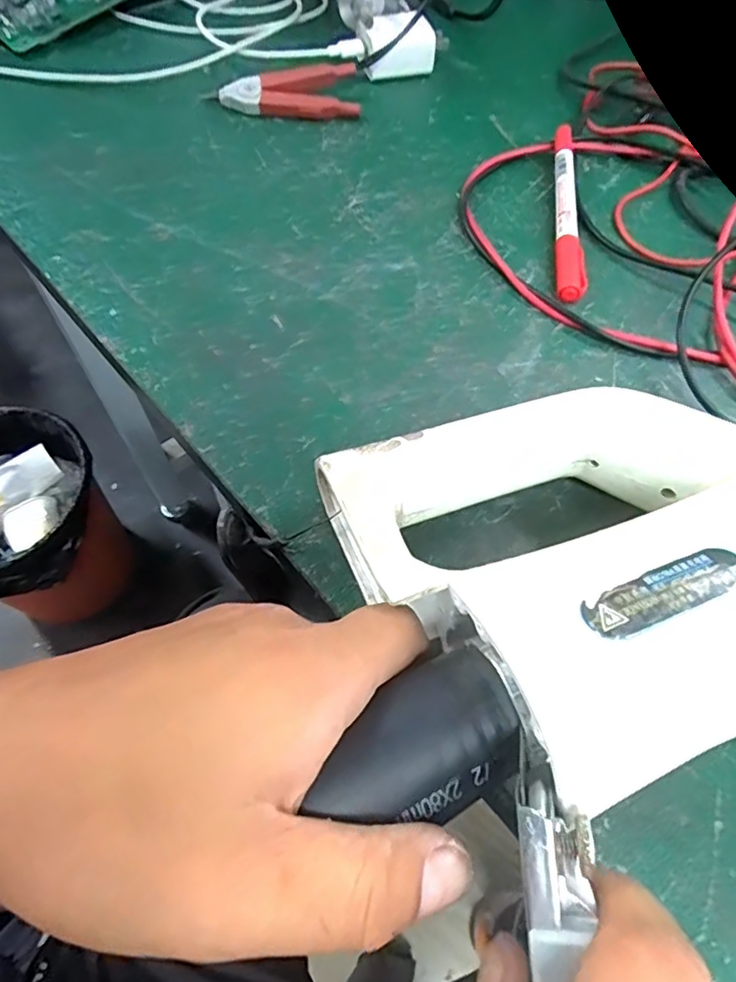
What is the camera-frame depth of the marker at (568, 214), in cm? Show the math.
Edges: (570, 126), (569, 304)
Actual size parallel to the image plane ≈ 9.9 cm
Size in the image = √((570 - 569)² + (304 - 126)²) = 178 px
Focal length ≈ 590 px
Distance from the camera = focal length · actual size / size in the image = 590 · 9.9 / 178 = 32.8 cm
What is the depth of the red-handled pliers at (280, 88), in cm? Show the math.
Edges: (222, 87), (352, 77)
Actual size parallel to the image plane ≈ 8.4 cm
Size in the image = √((352 - 222)² + (87 - 77)²) = 130 px
Distance from the camera = focal length · actual size / size in the image = 590 · 8.4 / 130 = 38.1 cm
